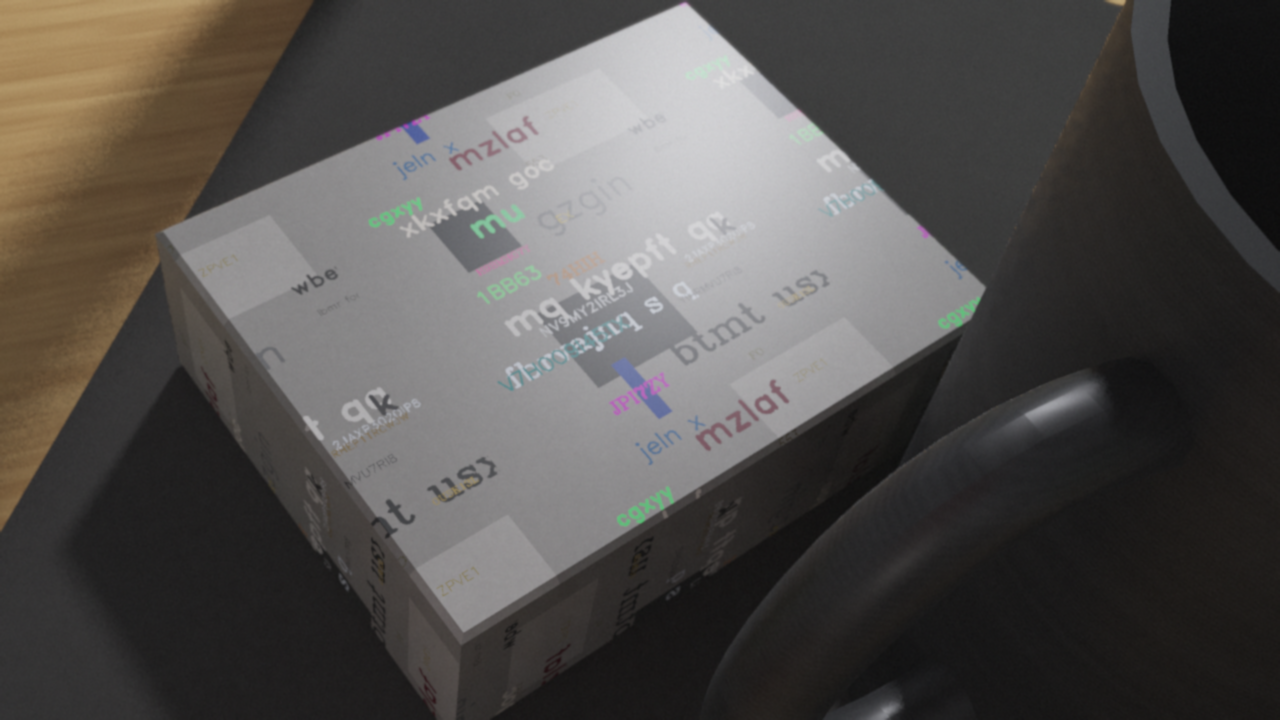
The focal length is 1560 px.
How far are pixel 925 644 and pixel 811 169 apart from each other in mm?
71

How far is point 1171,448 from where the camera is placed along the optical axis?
0.12m

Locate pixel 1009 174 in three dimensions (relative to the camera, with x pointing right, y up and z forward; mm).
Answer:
(62, 31, 260)

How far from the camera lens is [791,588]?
12.3 cm

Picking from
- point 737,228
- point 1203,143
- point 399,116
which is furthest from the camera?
point 399,116

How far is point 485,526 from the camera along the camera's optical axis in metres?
0.17

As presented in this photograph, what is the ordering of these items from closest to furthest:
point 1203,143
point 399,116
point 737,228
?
point 1203,143, point 737,228, point 399,116

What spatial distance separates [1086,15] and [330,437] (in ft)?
0.57

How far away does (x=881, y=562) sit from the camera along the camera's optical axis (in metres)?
0.12

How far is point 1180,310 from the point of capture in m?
0.12

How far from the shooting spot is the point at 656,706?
0.20 m

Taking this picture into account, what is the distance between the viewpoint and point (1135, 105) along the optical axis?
0.12 metres

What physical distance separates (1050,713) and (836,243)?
7.3cm

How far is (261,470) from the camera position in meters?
0.21

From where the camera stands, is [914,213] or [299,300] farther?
[914,213]

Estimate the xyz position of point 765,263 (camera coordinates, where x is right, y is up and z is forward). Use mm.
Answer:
(16, 13, 203)

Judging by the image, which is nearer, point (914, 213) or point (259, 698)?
point (259, 698)

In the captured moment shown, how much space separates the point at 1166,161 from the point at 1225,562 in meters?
0.03

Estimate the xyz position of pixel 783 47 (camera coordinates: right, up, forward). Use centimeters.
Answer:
(2.5, 5.4, 27.1)

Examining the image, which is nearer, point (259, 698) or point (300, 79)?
point (259, 698)

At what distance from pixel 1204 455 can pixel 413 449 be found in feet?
0.30

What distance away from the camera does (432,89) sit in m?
0.25

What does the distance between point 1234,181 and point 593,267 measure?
0.254ft
